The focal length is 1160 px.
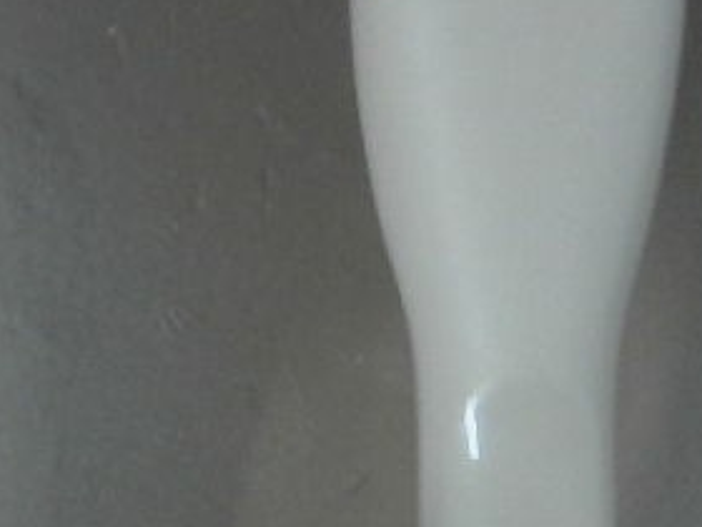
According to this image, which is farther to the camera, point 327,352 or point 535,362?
point 327,352

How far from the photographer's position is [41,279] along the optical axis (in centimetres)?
19.5

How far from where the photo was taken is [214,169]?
0.625ft

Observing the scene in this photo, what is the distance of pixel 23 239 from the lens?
0.194 metres

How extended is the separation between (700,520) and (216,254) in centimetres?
9.4

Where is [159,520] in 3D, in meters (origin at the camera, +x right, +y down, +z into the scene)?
(-0.033, 0.044, 0.200)

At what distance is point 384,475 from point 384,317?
0.028m

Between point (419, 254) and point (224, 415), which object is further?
point (224, 415)

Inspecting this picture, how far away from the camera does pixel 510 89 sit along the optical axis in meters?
0.124

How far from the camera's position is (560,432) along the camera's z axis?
0.408 ft

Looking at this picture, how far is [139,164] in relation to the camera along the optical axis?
7.53 inches

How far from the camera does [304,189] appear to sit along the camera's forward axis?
190mm

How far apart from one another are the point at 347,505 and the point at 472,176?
0.296ft

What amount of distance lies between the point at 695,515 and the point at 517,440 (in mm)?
85

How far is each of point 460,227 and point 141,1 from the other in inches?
3.34

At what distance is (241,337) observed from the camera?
194 mm

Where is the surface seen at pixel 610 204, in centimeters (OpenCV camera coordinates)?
(2.8, -0.6, 12.6)

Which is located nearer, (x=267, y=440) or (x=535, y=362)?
(x=535, y=362)

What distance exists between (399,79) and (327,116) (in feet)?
0.206

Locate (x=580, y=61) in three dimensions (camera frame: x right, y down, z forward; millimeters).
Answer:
(24, -21, 124)

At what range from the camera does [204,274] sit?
193mm
